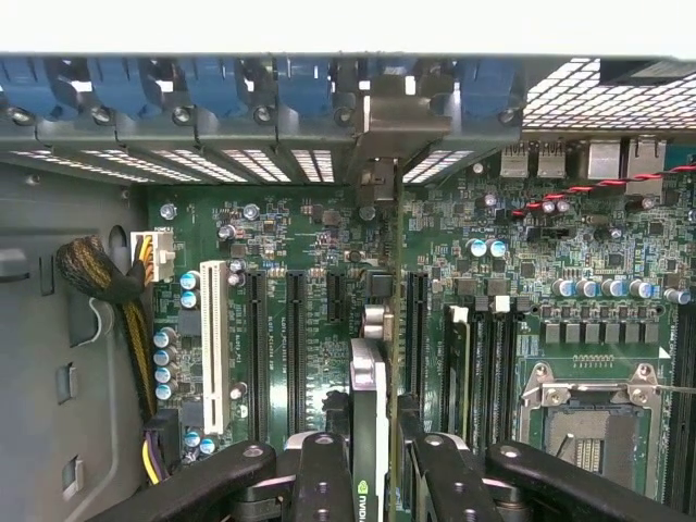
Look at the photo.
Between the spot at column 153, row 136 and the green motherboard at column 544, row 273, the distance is 192 mm.
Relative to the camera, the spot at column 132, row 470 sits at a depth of 211 mm.
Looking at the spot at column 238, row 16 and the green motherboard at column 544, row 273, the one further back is the green motherboard at column 544, row 273.
